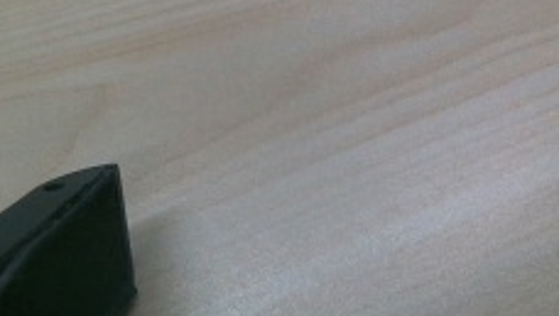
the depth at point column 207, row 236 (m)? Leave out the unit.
0.108
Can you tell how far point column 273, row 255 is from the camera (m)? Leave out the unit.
0.105
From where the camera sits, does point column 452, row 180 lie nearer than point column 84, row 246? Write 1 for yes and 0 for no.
0
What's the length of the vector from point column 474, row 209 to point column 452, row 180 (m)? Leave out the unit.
0.008
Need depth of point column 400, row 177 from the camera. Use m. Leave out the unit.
0.110
